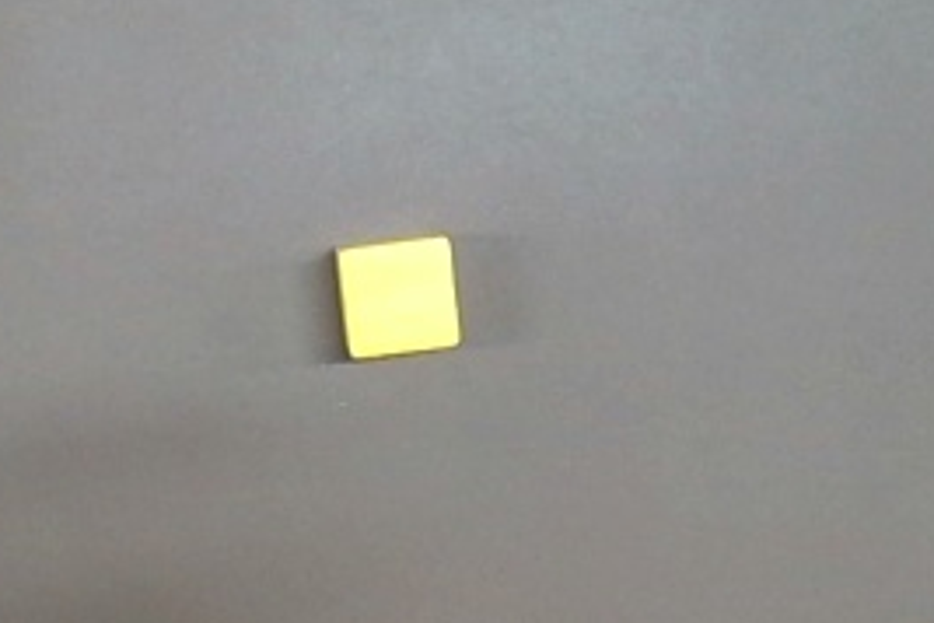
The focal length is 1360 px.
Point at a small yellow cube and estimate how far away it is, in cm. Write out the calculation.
Position in the image: (397, 288)
Edges: (392, 241), (405, 352)
Apparent size = sqrt((405 - 392)^2 + (352 - 241)^2) = 112 px
Physical size: about 5.2 cm
Distance from the camera = focal length * physical size / apparent size = 1360 * 5.2 / 112 = 63.1 cm
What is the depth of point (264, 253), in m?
0.657
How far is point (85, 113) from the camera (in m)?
0.647
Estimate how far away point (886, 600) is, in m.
0.682
